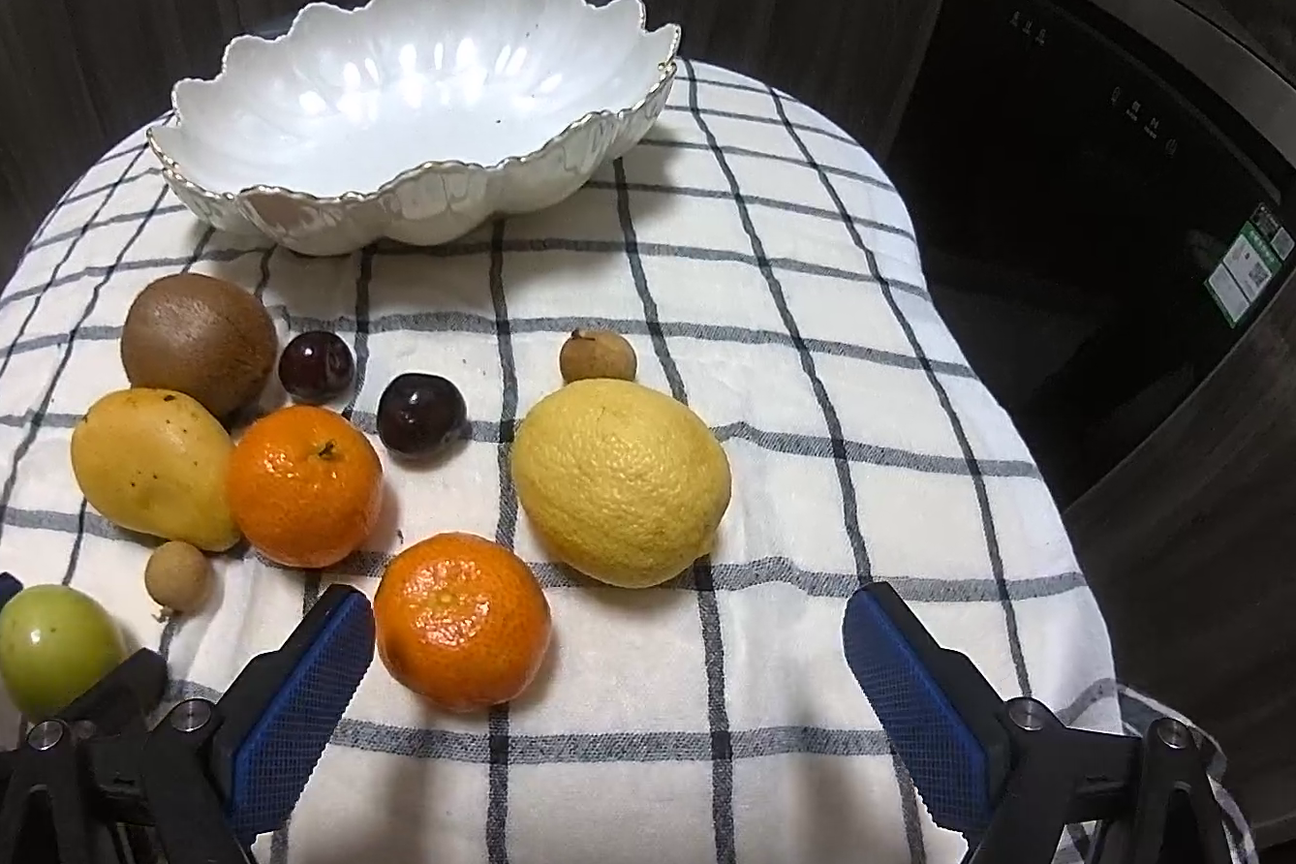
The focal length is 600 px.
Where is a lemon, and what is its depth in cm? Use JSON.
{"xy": [623, 482], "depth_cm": 14.2}
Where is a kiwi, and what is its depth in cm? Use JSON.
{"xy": [198, 333], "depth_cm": 16.9}
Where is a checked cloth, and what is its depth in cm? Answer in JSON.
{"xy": [693, 818], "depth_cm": 13.4}
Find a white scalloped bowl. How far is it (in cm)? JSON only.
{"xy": [413, 114], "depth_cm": 32.1}
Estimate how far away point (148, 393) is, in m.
0.152
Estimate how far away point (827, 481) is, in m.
0.200
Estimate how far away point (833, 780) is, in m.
0.140
